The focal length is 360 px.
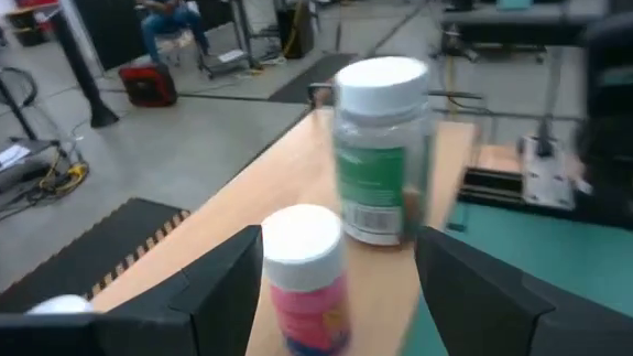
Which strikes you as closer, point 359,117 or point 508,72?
point 359,117

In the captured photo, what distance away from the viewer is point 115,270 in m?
1.658

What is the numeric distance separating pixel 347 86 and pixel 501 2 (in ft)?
2.716

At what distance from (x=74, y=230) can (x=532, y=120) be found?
2.923m

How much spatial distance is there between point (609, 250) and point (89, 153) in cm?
319.2

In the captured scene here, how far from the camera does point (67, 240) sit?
1.893m

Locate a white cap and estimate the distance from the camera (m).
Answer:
(307, 280), 0.142 m

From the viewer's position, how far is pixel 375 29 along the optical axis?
4495 millimetres

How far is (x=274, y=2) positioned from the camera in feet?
13.399

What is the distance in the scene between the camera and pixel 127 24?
4.224 meters

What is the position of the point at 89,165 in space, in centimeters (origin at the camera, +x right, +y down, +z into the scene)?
(-168.3, -8.9, 258.5)

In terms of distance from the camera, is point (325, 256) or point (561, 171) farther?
point (561, 171)

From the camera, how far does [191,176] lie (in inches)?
90.23

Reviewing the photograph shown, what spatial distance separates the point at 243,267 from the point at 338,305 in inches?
3.48

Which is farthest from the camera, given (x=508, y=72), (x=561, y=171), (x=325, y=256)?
(x=508, y=72)

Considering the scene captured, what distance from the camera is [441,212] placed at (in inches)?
10.49

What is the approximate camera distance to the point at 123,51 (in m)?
4.275

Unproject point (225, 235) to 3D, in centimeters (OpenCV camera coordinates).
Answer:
(-7.0, 4.4, 27.0)
